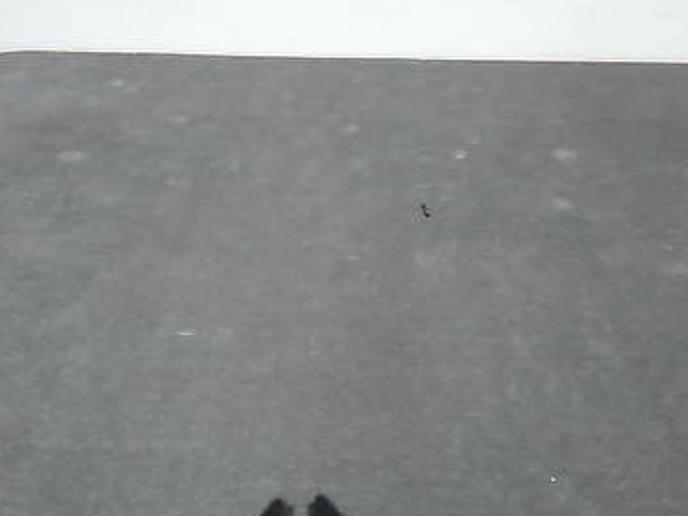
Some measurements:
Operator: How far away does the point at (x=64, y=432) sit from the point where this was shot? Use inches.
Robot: 12.1 in.
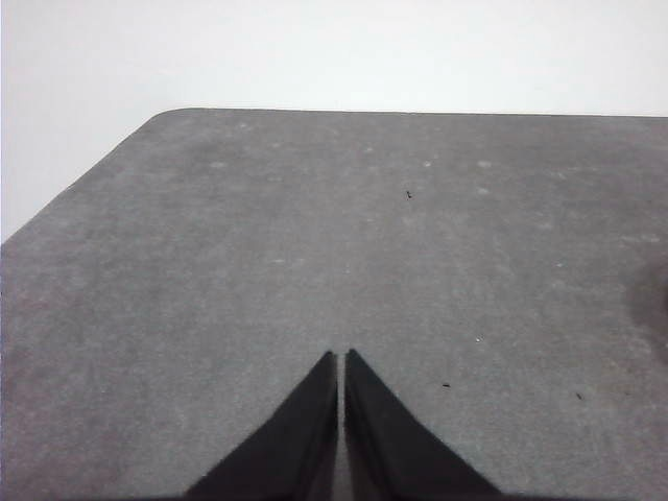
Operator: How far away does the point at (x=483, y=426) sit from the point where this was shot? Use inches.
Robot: 9.7 in.
